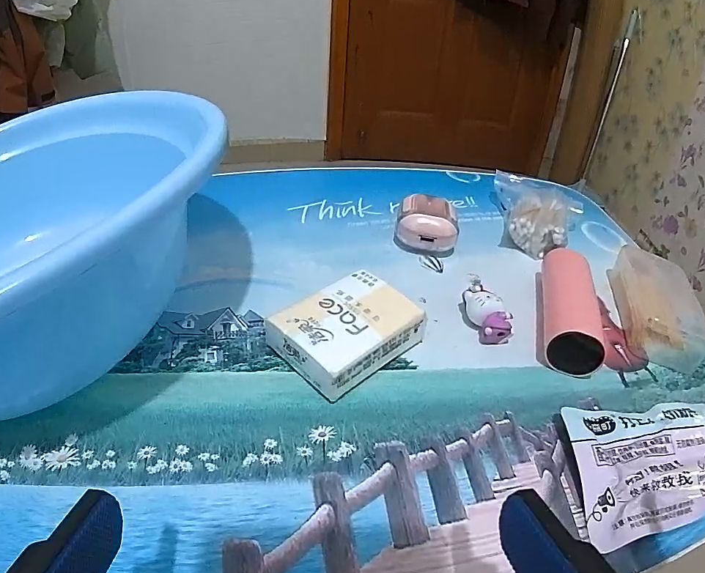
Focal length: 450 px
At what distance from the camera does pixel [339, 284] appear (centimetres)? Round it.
23 centimetres.
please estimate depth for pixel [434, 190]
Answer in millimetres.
388 millimetres.
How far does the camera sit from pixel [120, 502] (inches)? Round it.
6 inches.
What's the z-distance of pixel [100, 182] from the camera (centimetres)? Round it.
28 centimetres.
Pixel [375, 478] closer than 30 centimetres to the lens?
Yes.
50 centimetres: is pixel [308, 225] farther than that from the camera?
No.
